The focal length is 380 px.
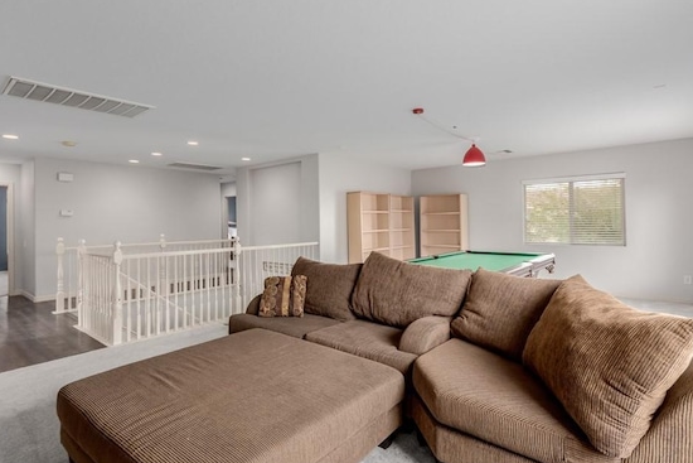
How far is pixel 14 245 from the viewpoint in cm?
665

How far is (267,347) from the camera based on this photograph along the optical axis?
2383 mm

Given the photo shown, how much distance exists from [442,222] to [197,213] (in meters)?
5.39

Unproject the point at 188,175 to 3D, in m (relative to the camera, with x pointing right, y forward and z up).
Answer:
(-3.50, 8.17, 1.22)

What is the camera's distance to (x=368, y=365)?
2154 millimetres

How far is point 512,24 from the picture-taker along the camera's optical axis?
7.13 ft

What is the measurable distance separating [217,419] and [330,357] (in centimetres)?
82

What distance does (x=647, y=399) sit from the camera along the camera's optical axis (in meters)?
1.41

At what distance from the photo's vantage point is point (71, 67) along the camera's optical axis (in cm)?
254

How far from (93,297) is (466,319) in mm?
4299

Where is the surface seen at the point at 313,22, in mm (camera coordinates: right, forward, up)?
(-189, 2076, 1167)

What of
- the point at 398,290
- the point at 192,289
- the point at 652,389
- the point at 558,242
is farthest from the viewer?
the point at 558,242

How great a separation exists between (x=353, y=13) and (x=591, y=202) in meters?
6.04

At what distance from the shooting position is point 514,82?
122 inches

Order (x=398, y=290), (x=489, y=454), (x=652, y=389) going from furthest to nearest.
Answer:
1. (x=398, y=290)
2. (x=489, y=454)
3. (x=652, y=389)

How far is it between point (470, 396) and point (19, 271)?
807cm

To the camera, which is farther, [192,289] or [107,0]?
[192,289]

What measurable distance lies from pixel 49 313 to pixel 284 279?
425cm

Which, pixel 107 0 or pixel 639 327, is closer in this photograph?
pixel 639 327

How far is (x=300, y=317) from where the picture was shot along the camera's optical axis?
3.20 meters

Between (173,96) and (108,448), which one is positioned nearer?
(108,448)

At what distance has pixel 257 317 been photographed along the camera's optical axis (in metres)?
3.23

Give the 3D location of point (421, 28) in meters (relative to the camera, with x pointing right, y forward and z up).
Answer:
(0.43, 2.18, 1.17)
